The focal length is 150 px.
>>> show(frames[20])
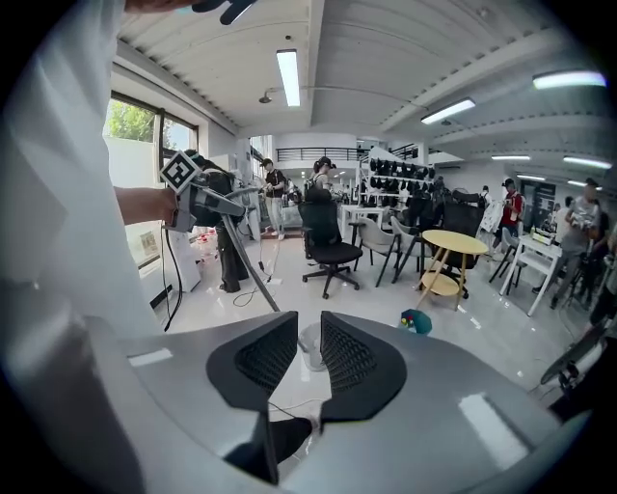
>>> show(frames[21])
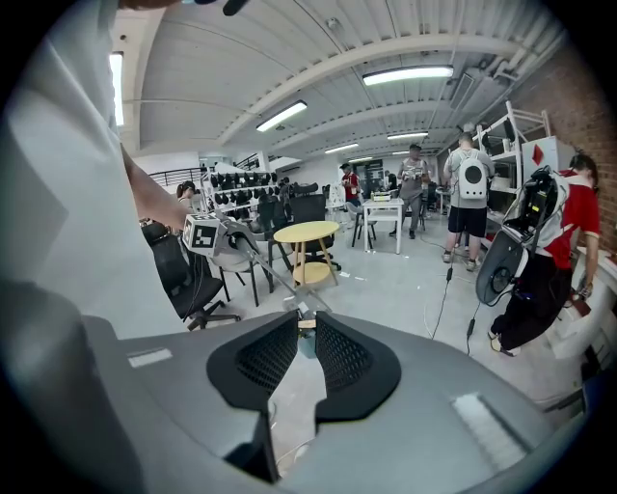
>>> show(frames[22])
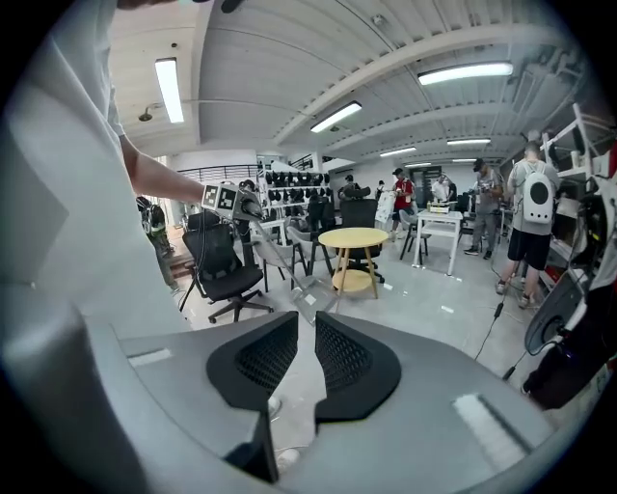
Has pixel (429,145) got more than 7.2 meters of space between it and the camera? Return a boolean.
False
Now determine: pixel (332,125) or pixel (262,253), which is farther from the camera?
Pixel (332,125).
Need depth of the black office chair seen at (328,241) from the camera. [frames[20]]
1.81 meters.
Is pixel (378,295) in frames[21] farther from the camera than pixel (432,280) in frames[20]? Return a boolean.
True
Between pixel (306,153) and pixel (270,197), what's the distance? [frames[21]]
3.73 meters.
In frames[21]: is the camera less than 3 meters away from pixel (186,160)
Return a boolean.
False
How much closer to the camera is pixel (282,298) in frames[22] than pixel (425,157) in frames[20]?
1.59 meters.
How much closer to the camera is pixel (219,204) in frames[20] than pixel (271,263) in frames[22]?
1.19 meters.
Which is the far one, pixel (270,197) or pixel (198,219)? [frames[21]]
Pixel (270,197).
